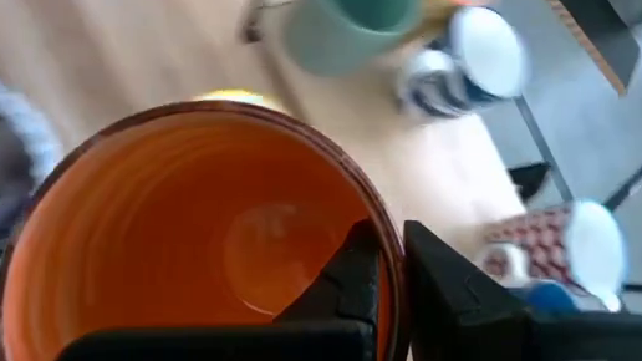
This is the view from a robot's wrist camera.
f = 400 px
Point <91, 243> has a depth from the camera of 11.0 cm.
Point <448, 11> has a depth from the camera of 32.6 cm.
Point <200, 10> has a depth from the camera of 38.8 cm.
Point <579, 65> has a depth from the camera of 214.2 cm.
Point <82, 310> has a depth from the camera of 10.9 cm.
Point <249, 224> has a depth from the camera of 14.4 cm.
